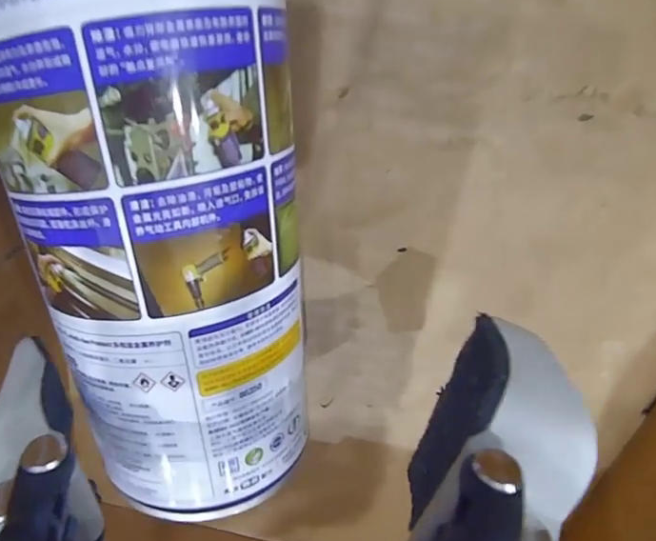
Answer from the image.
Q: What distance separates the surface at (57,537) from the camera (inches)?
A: 2.4 in
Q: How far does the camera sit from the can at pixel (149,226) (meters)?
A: 0.077 m
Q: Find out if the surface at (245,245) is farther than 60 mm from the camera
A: yes
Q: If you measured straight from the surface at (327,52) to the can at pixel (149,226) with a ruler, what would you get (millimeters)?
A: 75 mm
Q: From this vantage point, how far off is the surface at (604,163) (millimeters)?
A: 138 mm
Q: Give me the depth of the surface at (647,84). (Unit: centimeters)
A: 13.0 cm
